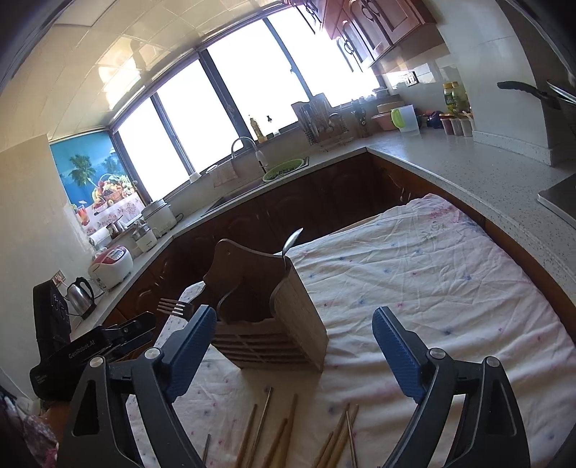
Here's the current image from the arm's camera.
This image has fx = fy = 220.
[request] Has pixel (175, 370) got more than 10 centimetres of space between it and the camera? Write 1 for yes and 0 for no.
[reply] 0
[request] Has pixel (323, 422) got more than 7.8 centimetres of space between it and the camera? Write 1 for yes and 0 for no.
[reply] 1
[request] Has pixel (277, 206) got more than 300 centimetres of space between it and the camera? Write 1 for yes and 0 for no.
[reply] 0
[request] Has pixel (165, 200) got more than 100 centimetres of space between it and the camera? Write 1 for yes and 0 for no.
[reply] 1
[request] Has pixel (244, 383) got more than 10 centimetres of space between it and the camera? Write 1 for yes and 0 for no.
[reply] 1
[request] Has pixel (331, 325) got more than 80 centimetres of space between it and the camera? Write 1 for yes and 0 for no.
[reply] 0
